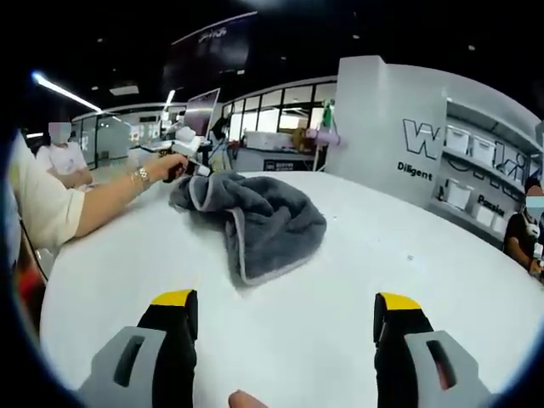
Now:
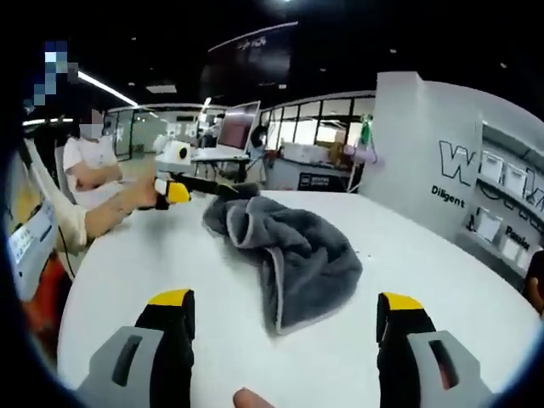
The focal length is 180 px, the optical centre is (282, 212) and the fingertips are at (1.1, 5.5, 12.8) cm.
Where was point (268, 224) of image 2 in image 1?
[228, 185]
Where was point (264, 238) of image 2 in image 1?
[224, 196]
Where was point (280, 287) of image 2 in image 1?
[242, 240]
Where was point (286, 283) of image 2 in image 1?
[248, 239]
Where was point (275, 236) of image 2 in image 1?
[235, 195]
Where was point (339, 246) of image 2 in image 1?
[300, 204]
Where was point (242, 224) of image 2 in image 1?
[204, 190]
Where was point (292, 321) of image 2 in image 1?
[258, 272]
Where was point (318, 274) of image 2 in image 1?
[281, 230]
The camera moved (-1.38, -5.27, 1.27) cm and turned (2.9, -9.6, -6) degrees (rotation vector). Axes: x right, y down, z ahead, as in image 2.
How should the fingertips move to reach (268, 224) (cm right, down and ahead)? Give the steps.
In image 1: (228, 185)
Lens distortion: small
With the camera's turn undone = (228, 185) rotated by (-2.9, 9.6, 6) degrees = (262, 191)
Parallax in y = 191 - 224 = -33 px
Pixels from centre = 191 - 212 = -21 px
Depth = (focal length * move down - pixels from centre * move ahead) / parallax = (180 * (-5.27) - (-21) * 1.27) / (-33) = (-948.6 - (-26.67)) / (-33) = -921.93 / (-33) = 27.9 cm
Right of the camera = (x - centre x) * depth / focal length = (268 - 282) * 27.9 / 180 = -2.2 cm
Down from the camera = (y - centre y) * depth / focal length = (224 - 212) * 27.9 / 180 = 1.9 cm
From the fingertips = (right, down, depth) - fingertips = (-2.2, 1.9, 27.9) - (1.1, 5.5, 12.8) = (-3.3, -3.6, 15.1) cm
Between the fingers? no
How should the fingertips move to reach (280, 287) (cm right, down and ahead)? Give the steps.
In image 1: (242, 240)
Lens distortion: too large to triangulate
Depth ≈ 19.9 cm
Right of the camera ≈ -0.2 cm
Down from the camera ≈ 8.8 cm
From the fingertips = (right, down, depth) - fingertips = (-0.2, 8.8, 19.9) - (1.1, 5.5, 12.8) = (-1.3, 3.3, 7.1) cm
Between the fingers? no
